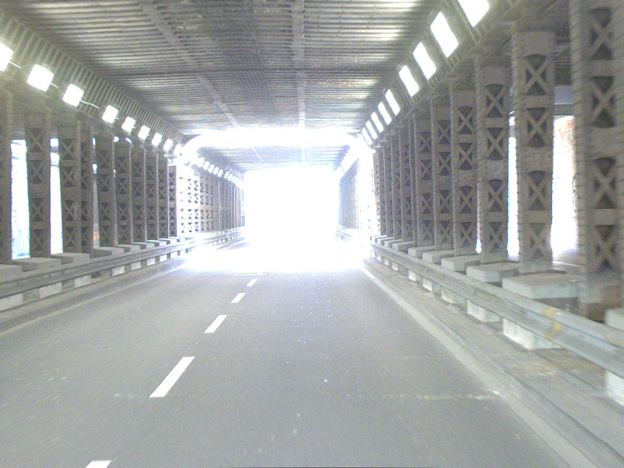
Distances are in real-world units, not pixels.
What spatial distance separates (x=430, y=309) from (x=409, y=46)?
270 inches

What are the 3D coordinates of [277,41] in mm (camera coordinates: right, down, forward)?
(-653, -3601, 25091)

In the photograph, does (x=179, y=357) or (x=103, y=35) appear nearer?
(x=179, y=357)

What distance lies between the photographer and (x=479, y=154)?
22.1m

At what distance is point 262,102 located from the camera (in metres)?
38.3

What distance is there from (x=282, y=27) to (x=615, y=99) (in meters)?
12.2

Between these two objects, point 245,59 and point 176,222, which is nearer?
point 245,59

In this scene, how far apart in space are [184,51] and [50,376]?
14154 mm

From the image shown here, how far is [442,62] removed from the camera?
76.2 ft

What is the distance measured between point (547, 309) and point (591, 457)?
384 centimetres

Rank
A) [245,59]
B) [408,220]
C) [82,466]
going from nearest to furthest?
[82,466], [245,59], [408,220]

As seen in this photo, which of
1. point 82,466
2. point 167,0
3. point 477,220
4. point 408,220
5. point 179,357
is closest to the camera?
point 82,466

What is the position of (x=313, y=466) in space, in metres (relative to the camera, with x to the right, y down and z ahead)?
(0.01, 1.41, 8.17)

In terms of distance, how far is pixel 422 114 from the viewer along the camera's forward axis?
1271 inches

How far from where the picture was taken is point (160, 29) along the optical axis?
22858mm

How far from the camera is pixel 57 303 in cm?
2226

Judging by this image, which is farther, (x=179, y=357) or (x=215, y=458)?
(x=179, y=357)

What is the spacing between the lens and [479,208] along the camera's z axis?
878 inches

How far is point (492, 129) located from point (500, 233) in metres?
1.45

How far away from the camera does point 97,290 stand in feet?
84.8

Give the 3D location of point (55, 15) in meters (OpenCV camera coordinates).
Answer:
(-4.02, -3.41, 20.97)

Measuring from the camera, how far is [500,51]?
18.7 m

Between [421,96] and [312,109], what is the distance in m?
10.9
